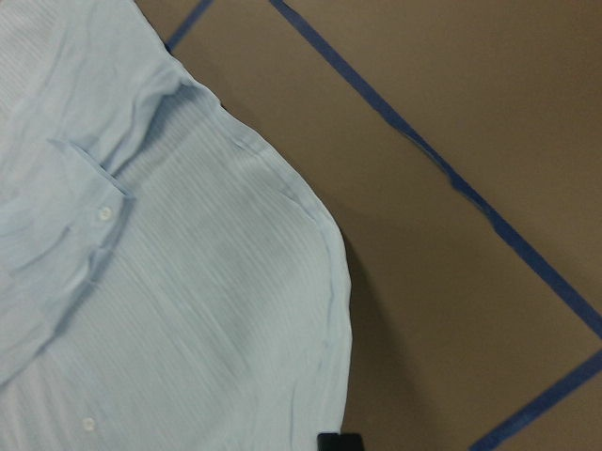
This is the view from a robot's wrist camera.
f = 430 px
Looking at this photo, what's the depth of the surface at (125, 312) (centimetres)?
Looks like 38.5 cm.
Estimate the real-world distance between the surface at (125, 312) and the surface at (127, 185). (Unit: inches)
~4.5 in
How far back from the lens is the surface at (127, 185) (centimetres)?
Depth: 39.0 cm.
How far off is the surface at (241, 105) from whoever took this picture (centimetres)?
The surface at (241, 105) sits about 35.9 cm away.
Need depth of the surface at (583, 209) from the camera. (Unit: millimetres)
The depth is 278 mm.
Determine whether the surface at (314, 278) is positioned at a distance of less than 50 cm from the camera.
Yep
